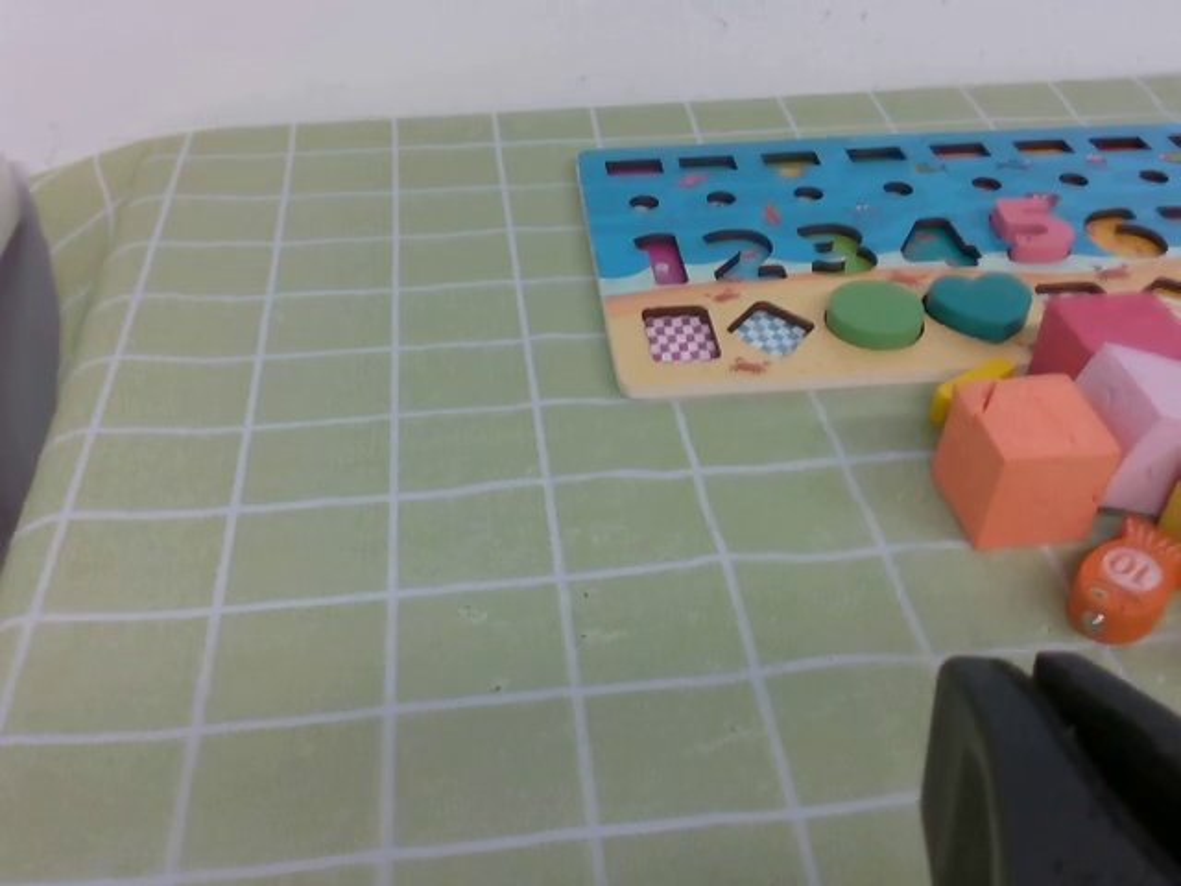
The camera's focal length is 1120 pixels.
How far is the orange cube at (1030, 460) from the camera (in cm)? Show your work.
Actual span ~ 5.2 cm
Edges: (935, 469), (1121, 452)
Span in the image = sqrt((1121 - 935)**2 + (469 - 452)**2) = 187 px
Depth = focal length * actual span / span in the image = 1120 * 5.2 / 187 = 31.1 cm
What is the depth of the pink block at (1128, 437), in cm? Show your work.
Actual span ~ 4.7 cm
Edges: (1128, 347), (1128, 510)
Span in the image = 510 - 347 = 163 px
Depth = focal length * actual span / span in the image = 1120 * 4.7 / 163 = 32.3 cm
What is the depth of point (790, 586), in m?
0.31
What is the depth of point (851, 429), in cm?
36.3
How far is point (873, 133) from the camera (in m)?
0.53
